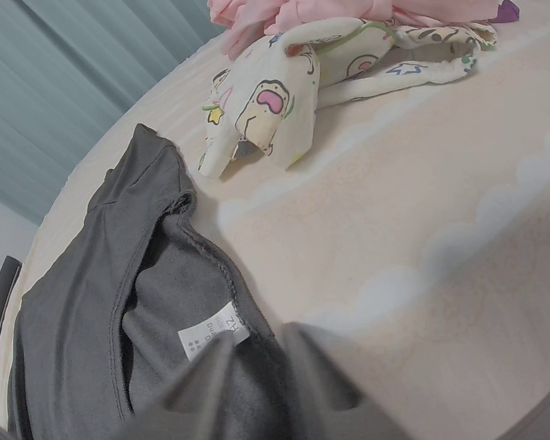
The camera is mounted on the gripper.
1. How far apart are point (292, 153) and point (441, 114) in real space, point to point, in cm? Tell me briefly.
The straight-line distance between point (292, 153) and point (441, 114) is 8.6 cm.
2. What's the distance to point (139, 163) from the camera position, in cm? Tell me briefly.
From the viewpoint of this photo, point (139, 163) is 24.1 cm away.
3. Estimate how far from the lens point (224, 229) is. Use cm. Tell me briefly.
The camera sees point (224, 229) at a depth of 12.6 cm.
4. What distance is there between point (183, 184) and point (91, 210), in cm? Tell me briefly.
As the crow flies, point (183, 184) to point (91, 210) is 20.9 cm.
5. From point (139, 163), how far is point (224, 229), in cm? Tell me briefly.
Straight-line distance, point (139, 163) to point (224, 229): 19.7 cm.
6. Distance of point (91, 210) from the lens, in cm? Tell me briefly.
In this image, the depth of point (91, 210) is roughly 24.6 cm.
